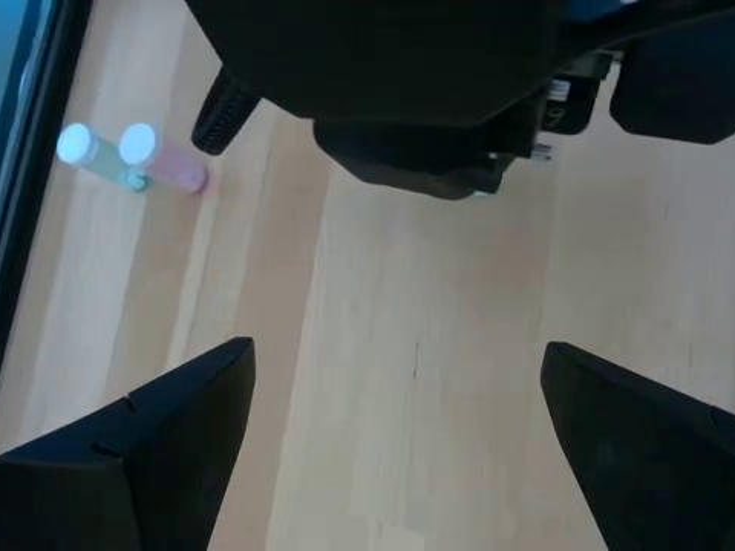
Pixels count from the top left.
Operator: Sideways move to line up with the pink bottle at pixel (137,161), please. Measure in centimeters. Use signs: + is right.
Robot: -14.3
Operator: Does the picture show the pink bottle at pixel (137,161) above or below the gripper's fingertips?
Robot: above
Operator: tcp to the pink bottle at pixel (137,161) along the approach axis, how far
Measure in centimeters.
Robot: 20.8
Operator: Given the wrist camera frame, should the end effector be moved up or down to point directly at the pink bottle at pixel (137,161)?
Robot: up
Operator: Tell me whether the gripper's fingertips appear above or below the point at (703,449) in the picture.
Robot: above
